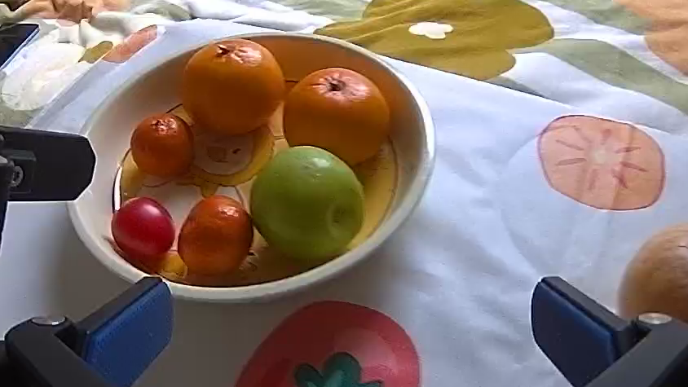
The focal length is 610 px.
1. What distance separates the green apple located at 305,204 from the camera?
Approximately 26.8 centimeters.
2. Would you mind estimating how wide the green apple located at 305,204 is?
Approximately 5.2 centimeters.
3. From this vantage point, how far off is the red tomato located at 332,380?
Approximately 25.2 centimeters.
